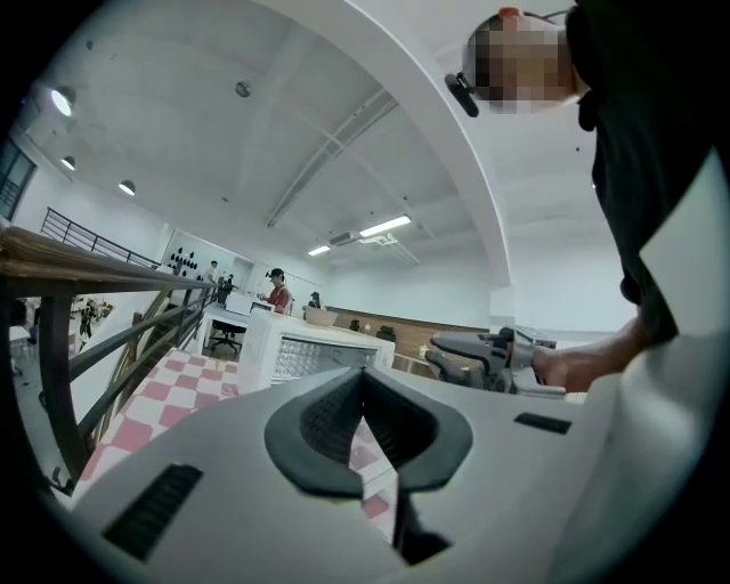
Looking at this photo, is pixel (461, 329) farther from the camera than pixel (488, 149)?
Yes.
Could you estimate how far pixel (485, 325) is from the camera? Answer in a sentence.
The depth at pixel (485, 325) is 2.7 meters.
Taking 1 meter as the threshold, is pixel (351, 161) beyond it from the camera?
Yes.
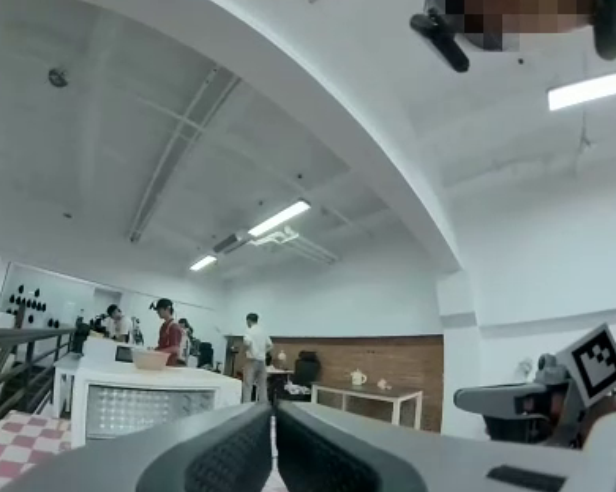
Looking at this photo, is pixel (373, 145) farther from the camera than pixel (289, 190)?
No.
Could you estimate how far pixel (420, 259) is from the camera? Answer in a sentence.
The depth at pixel (420, 259) is 3.3 meters.
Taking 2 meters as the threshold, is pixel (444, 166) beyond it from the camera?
Yes.
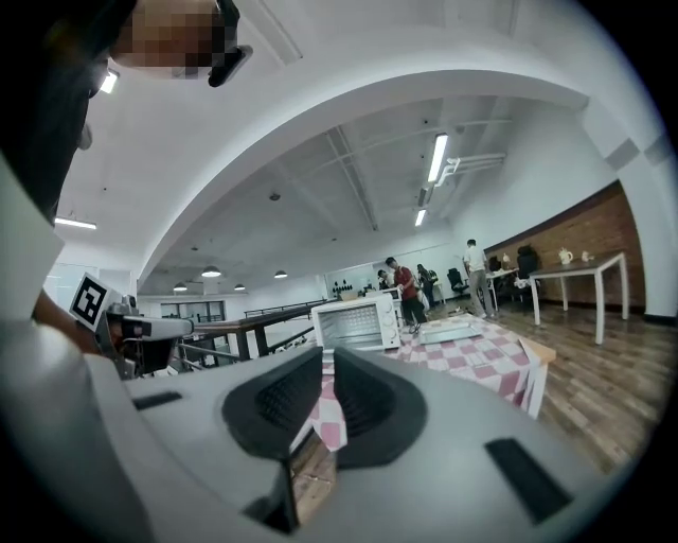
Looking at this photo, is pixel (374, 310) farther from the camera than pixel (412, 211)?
No.
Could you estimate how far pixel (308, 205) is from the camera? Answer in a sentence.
The depth at pixel (308, 205) is 4.0 meters.
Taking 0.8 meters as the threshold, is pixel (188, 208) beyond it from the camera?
Yes.
